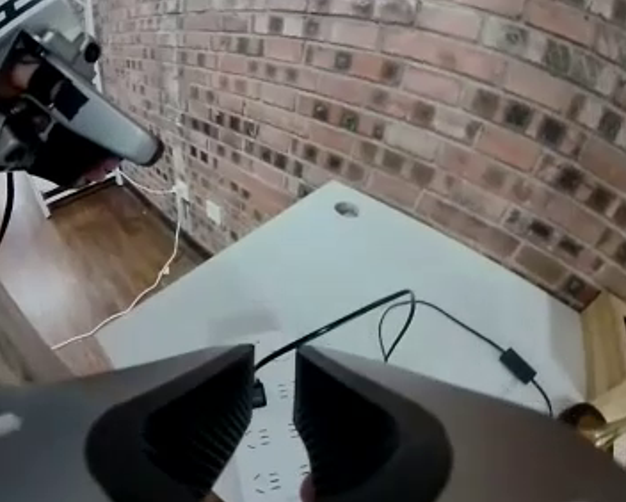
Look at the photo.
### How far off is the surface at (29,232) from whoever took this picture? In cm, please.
~117.7 centimeters

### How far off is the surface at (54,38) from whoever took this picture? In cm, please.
~9.8 centimeters

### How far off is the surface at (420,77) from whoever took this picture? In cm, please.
~43.8 centimeters

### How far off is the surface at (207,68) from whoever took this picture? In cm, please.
~69.7 centimeters

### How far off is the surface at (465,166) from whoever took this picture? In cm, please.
~48.6 centimeters

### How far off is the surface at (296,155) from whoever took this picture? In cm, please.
~70.1 centimeters

